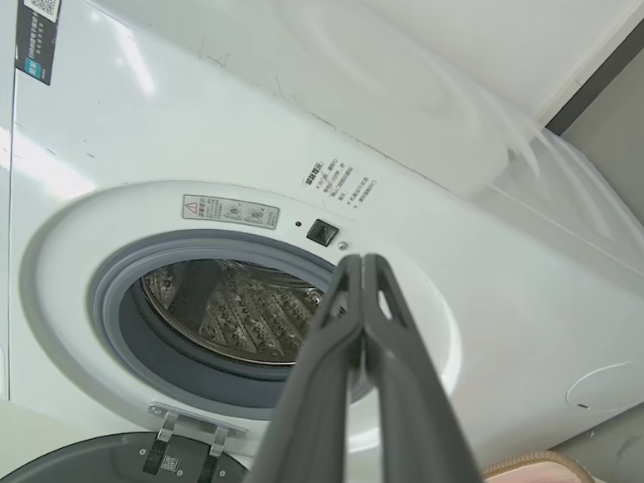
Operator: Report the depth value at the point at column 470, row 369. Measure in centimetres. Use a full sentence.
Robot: The depth of the point at column 470, row 369 is 43.7 centimetres.
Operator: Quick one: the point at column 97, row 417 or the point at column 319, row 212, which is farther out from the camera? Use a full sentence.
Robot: Of the point at column 319, row 212 and the point at column 97, row 417, the one sitting further away is the point at column 97, row 417.
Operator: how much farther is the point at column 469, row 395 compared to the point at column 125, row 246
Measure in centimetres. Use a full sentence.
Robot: The point at column 469, row 395 is farther from the camera than the point at column 125, row 246 by 6.8 centimetres.
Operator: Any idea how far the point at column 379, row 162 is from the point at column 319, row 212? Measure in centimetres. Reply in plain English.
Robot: Straight-line distance, the point at column 379, row 162 to the point at column 319, row 212: 7.8 centimetres.
